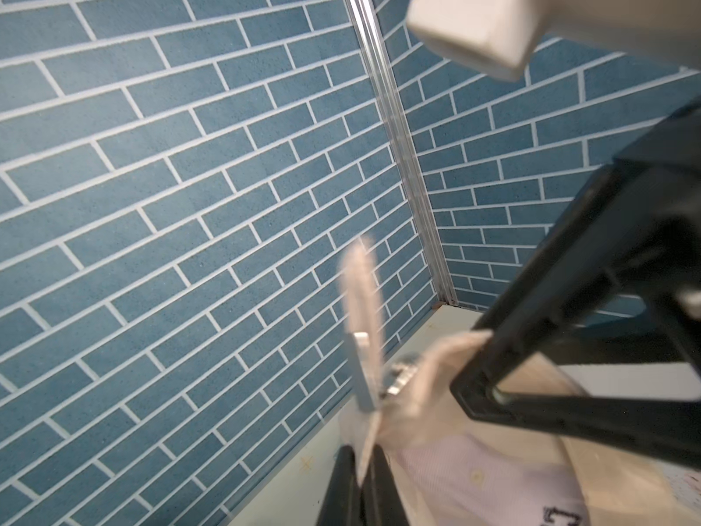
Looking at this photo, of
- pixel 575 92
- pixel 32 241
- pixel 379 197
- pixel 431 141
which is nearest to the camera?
pixel 32 241

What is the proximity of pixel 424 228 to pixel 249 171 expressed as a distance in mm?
412

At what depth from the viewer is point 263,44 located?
1.647ft

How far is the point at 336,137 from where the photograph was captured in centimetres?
58.6

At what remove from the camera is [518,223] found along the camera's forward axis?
547mm

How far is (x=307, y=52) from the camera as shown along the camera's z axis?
0.543 metres

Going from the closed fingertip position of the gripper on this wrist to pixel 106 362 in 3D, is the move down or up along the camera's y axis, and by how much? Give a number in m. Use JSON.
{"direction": "down", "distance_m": 0.071}

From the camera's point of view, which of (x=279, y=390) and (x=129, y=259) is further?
(x=279, y=390)

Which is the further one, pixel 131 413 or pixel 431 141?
pixel 431 141

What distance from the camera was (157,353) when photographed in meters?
0.433

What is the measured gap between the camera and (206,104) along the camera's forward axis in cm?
46.1

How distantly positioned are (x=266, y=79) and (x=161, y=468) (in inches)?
23.64

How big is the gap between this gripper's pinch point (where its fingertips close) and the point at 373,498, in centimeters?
2.6

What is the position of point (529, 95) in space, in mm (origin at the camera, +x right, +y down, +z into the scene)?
(267, -231, 443)

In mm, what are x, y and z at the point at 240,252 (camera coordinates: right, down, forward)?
(-182, -15, 498)

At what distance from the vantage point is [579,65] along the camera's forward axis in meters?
0.388

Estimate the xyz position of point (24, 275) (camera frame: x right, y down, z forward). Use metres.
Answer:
(-0.386, 0.014, 0.360)

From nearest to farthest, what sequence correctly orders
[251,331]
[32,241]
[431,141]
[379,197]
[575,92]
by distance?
[32,241] → [575,92] → [251,331] → [431,141] → [379,197]

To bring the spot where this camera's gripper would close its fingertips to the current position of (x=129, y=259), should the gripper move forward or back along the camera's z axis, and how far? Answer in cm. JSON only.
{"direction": "forward", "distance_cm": 32.1}

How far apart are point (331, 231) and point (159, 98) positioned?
31.9 centimetres

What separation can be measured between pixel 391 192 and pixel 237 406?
1.667 ft

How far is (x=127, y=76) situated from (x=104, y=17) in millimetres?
61

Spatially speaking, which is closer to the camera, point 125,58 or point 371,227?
point 125,58

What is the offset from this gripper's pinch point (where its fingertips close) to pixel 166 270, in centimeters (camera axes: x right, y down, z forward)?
(-27.0, -4.5, 34.6)

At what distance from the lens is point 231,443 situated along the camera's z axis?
500mm

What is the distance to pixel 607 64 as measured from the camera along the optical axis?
0.367m

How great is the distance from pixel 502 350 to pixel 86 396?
522 mm
